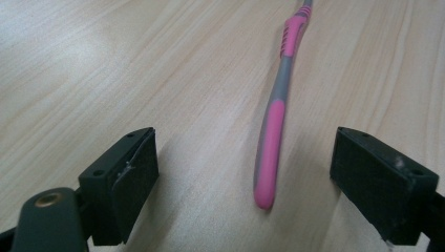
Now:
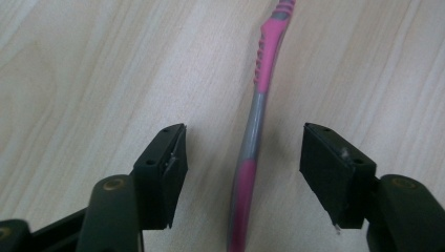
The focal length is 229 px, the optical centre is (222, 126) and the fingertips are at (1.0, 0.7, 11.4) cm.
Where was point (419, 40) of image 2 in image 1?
[421, 36]
